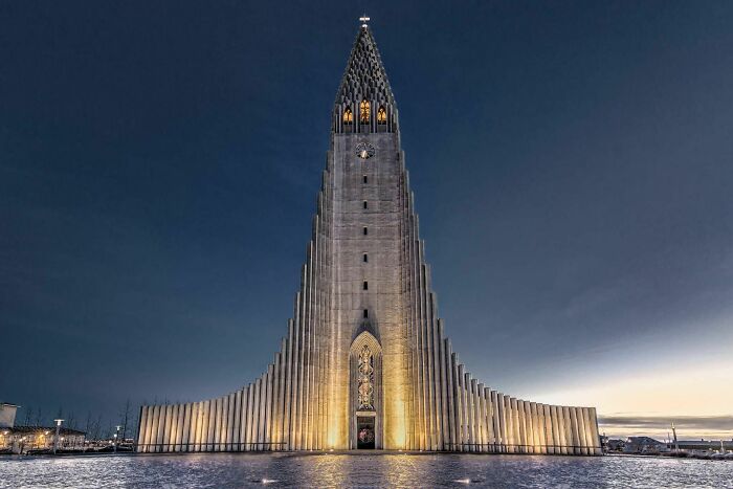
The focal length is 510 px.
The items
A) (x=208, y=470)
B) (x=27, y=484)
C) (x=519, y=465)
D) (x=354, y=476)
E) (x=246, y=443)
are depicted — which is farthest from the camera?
(x=246, y=443)

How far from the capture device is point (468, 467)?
73.5ft

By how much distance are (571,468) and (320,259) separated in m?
27.4

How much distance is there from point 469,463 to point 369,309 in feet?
68.8

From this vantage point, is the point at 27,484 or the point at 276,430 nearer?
the point at 27,484

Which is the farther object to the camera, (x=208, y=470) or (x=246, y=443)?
(x=246, y=443)

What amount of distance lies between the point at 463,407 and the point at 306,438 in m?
12.6

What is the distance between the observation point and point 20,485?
14117 mm

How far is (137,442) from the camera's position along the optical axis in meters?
41.7

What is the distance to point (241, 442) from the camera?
132 feet

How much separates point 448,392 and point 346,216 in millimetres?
18329

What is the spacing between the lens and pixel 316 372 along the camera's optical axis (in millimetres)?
42188

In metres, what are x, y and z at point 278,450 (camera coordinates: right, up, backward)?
(-6.83, -15.93, -39.59)

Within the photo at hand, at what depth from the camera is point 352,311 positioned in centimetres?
4531

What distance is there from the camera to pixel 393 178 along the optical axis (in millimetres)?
49250

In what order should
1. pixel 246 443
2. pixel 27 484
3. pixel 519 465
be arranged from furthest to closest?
pixel 246 443 → pixel 519 465 → pixel 27 484

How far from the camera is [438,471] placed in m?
19.7

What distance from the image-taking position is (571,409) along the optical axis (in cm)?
4112

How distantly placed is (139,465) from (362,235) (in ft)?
92.9

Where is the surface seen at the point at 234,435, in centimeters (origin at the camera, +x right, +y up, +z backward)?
(-1050, -1510, -4062)

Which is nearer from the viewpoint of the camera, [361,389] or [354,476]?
[354,476]

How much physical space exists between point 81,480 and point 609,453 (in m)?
43.0

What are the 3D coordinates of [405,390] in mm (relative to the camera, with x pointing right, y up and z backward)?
(3248, -12040, -42406)
